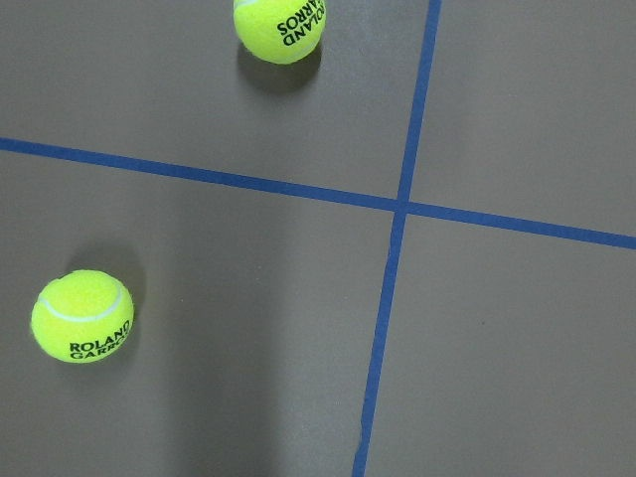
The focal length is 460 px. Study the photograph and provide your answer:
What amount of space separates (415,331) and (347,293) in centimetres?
6.5

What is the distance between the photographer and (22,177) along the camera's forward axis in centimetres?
37.9

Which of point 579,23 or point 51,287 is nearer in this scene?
point 51,287

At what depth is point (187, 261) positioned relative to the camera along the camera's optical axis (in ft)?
1.25

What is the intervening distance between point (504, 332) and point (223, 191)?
0.26m

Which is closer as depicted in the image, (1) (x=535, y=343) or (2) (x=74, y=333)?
(2) (x=74, y=333)

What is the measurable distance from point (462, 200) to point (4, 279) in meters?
0.39

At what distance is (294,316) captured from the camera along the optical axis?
380 millimetres

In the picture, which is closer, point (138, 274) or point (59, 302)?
point (59, 302)

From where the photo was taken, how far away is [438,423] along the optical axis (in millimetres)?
381

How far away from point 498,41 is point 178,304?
0.34 metres

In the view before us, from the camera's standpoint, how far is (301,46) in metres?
0.34

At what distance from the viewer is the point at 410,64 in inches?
14.88

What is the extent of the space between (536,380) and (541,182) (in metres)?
0.16

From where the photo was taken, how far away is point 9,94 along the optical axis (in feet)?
1.24

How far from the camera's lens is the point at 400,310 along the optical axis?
38.0 centimetres

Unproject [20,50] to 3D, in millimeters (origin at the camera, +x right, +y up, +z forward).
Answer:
(-247, 155, 378)

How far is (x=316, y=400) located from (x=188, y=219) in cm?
18.5

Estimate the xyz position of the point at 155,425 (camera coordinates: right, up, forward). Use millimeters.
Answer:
(-135, -157, 381)

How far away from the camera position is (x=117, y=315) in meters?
0.33

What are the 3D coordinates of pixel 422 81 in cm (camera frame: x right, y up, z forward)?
(8.6, 12.8, 37.8)
